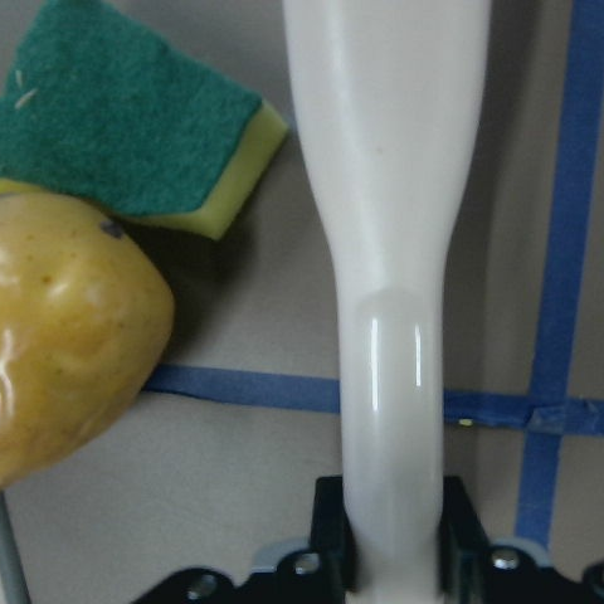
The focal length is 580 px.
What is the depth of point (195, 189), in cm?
13.8
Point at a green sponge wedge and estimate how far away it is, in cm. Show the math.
Pixel: (103, 125)
Edge pixels: (5, 84), (230, 222)
Span in the image = sqrt((230 - 5)^2 + (222 - 84)^2) = 264 px
Physical span: about 6.1 cm
Depth = focal length * physical span / span in the image = 580 * 6.1 / 264 = 13.4 cm
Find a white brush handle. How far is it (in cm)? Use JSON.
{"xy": [389, 189], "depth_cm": 11.1}
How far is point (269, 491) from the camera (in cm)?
16.5
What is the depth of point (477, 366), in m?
0.16
